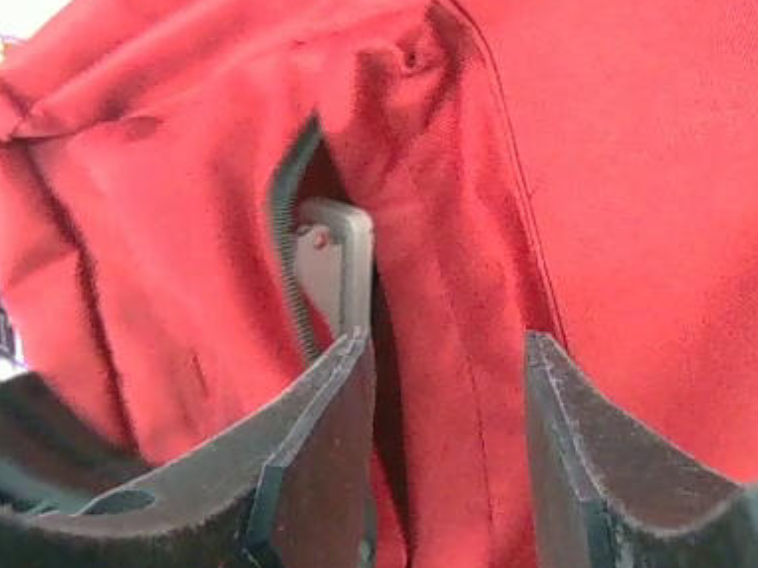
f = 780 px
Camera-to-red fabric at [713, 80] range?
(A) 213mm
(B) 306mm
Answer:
A
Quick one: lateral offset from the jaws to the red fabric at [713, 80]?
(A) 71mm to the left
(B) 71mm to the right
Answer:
B
